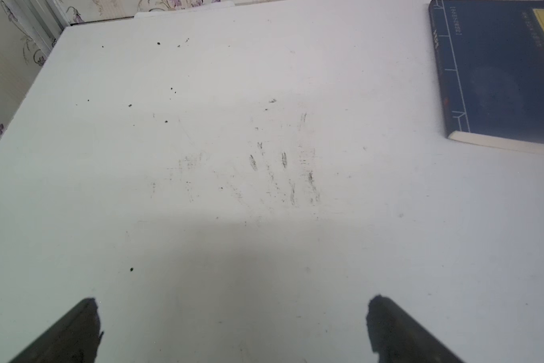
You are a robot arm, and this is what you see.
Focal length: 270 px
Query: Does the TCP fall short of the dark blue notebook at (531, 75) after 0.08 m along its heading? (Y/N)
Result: Y
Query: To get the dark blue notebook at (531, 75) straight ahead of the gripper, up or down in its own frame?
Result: Move the gripper up.
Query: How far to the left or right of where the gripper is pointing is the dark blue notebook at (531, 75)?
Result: I'd say 0.239 m to the right.
